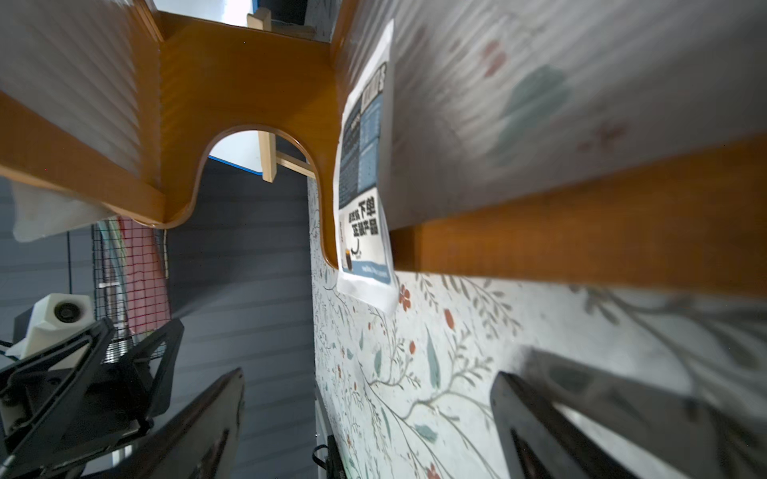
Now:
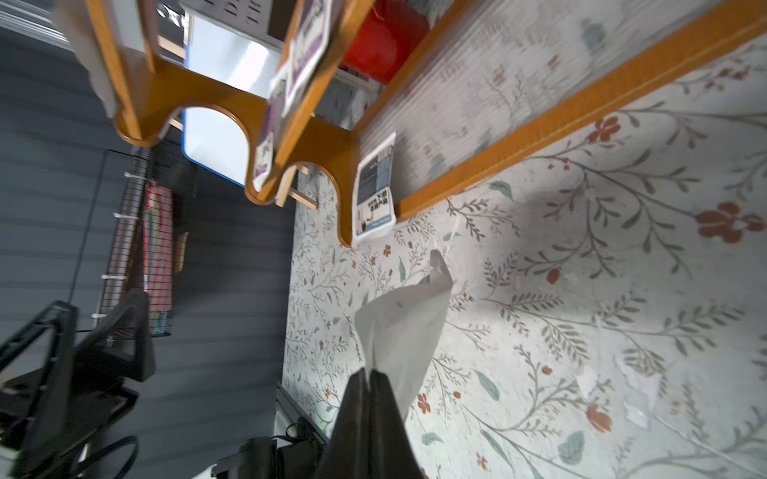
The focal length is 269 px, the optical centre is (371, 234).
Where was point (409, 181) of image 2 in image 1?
[440, 153]
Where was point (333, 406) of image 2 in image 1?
[354, 466]
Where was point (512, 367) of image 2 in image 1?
out of view
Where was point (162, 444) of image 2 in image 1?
hidden
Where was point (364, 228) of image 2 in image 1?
[350, 264]
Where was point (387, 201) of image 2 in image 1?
[378, 230]
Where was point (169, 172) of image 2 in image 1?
hidden
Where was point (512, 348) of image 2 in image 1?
out of view
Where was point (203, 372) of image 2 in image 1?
[231, 369]
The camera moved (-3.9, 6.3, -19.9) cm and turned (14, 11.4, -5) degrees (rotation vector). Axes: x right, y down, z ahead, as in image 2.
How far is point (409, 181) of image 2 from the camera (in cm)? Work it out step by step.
In image 1: (440, 153)
Lens distortion: small
Corrected for the turn = (440, 153) rotated by (-14, -11.4, 5) degrees = (387, 226)
Shift in y = 226 - 181 = 45 px
Pixels from centre = 226 - 234 = -8 px
Depth = (focal length * move down - pixels from centre * move ahead) / shift = (269 * 6.3 - (-8) * (-19.9)) / 45 = (1694.7 - 159.2) / 45 = 1535.5 / 45 = 34.1 cm
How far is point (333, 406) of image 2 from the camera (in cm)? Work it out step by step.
In image 1: (354, 466)
Lens distortion: small, but non-square pixels can throw off triangulation
Estimated depth ~ 43.5 cm
